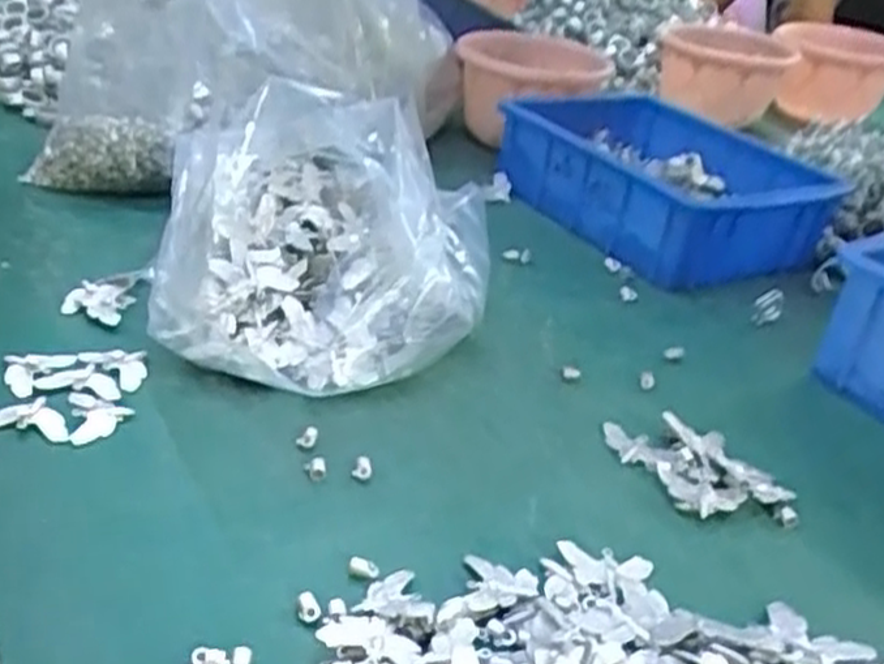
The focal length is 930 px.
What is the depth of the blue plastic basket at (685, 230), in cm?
78.4
